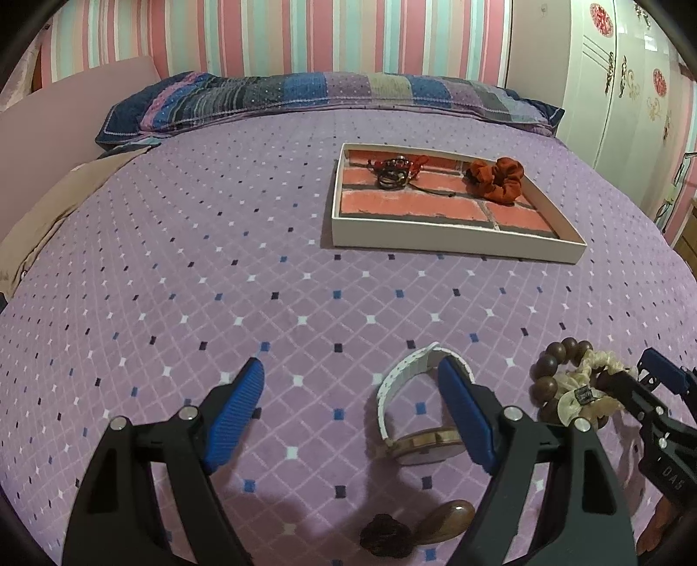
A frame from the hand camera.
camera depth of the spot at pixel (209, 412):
73 mm
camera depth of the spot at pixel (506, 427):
64 mm
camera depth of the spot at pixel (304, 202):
334 mm
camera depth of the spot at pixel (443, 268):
250 mm
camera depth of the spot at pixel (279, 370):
173 mm
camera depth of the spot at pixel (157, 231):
300 mm
